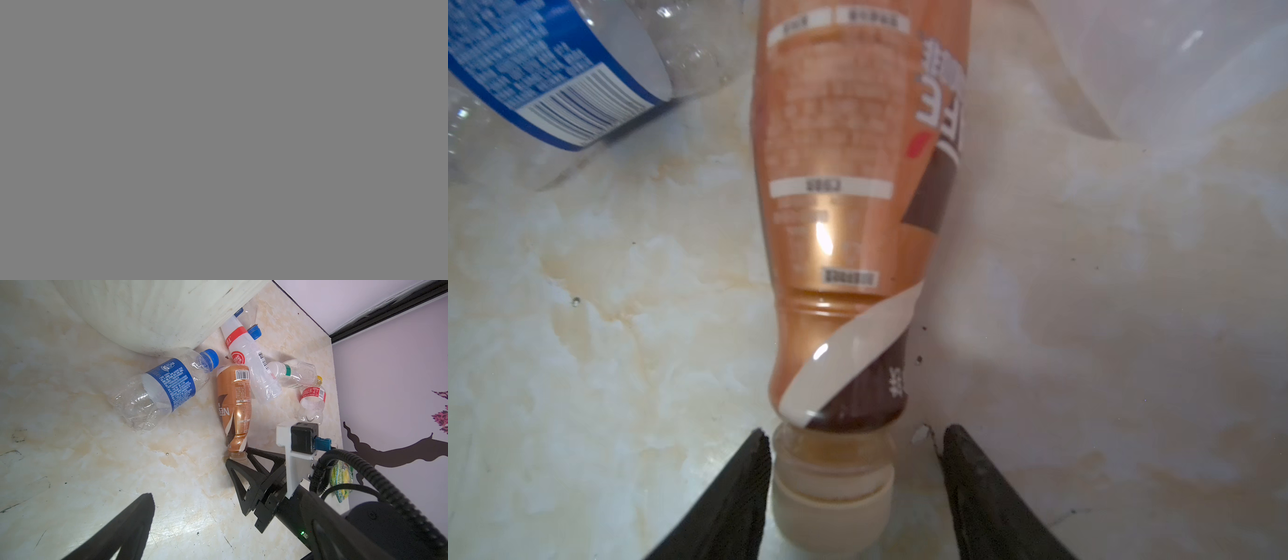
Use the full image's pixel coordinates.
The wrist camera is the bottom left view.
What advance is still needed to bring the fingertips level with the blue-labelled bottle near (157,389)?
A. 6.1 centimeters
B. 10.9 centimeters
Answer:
B. 10.9 centimeters
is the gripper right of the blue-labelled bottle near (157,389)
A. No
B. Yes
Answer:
B. Yes
